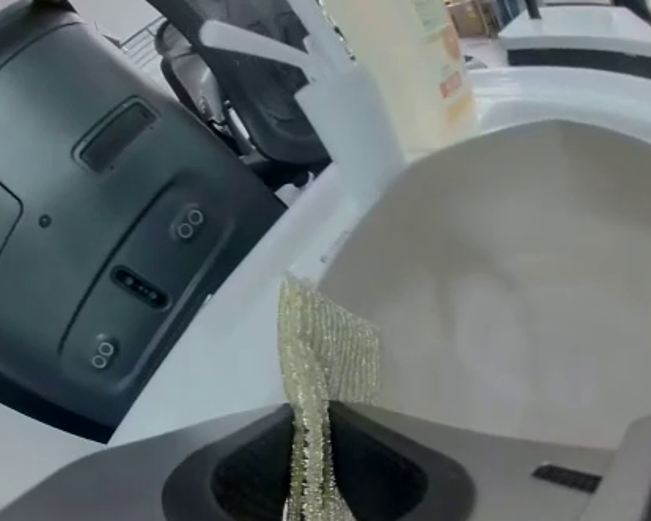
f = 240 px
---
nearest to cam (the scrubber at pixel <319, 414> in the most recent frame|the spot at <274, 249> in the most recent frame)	The scrubber at pixel <319, 414> in the most recent frame
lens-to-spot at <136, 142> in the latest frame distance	250 millimeters
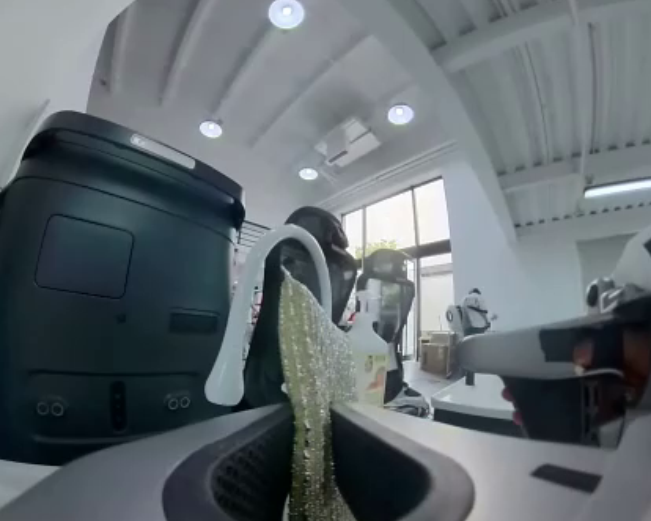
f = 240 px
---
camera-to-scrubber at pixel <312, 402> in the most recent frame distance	88 millimeters
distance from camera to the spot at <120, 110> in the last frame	3467 millimeters
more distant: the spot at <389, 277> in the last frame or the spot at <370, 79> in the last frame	The spot at <370, 79> in the last frame
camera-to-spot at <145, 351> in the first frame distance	278 millimeters
